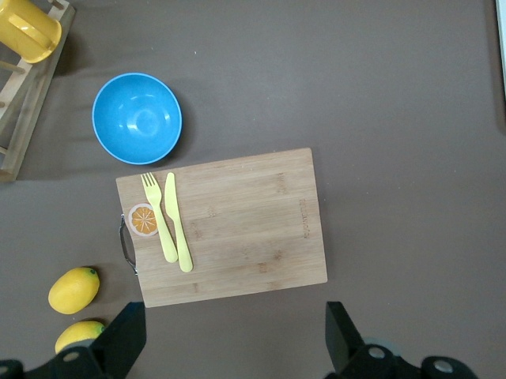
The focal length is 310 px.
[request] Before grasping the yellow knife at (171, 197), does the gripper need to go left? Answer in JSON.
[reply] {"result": true}
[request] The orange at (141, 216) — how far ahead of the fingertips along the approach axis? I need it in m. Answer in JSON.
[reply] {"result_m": 0.350}
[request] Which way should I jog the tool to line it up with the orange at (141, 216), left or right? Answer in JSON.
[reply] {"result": "left"}
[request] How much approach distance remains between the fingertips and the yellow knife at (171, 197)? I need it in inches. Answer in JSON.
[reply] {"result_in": 13.8}
